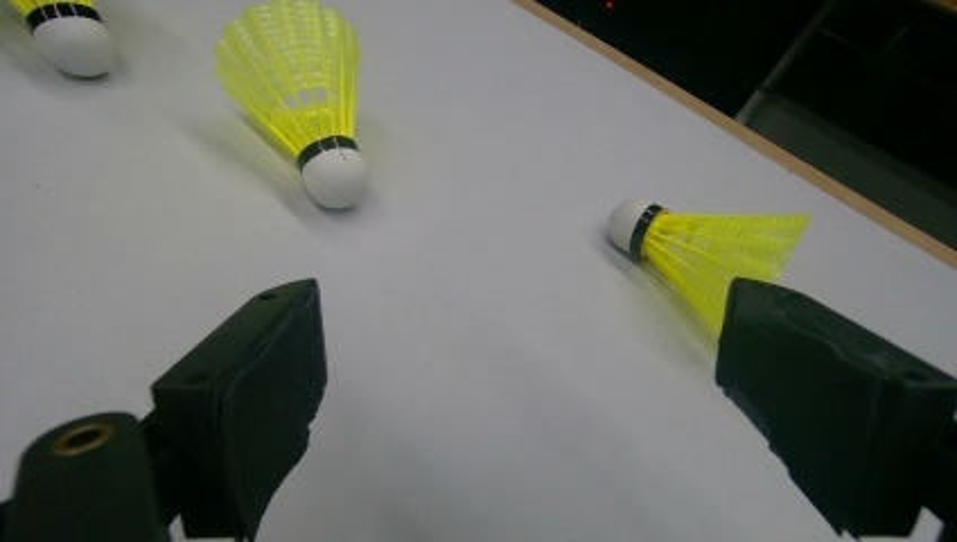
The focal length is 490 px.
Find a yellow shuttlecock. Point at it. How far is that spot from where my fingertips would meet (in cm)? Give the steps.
Where the fingertips would meet: at (516, 299), depth ≈ 11.2 cm
Yellow shuttlecock: at (287, 48), depth ≈ 20.1 cm
Forward = object depth - fingertip depth = 20.1 - 11.2 = 8.9 cm
Right of the fingertips ≈ -8.7 cm
Down from the fingertips ≈ -9.8 cm
Distance = √(forward² + right² + down²) = √(8.9² + (-8.7)² + (-9.8)²) = 15.8 cm
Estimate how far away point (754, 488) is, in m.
0.17
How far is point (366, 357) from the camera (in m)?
0.17
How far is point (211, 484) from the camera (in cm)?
6.1
